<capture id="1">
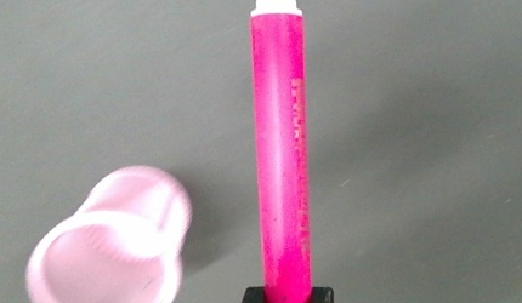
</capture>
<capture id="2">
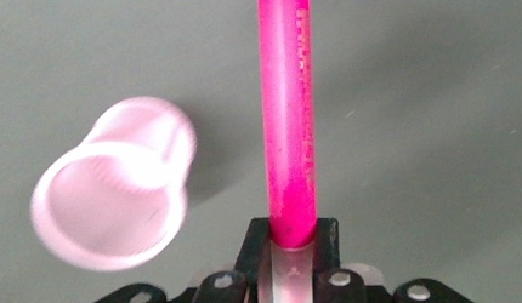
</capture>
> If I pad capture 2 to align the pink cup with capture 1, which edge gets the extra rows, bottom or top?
top
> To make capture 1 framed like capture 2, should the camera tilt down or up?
down
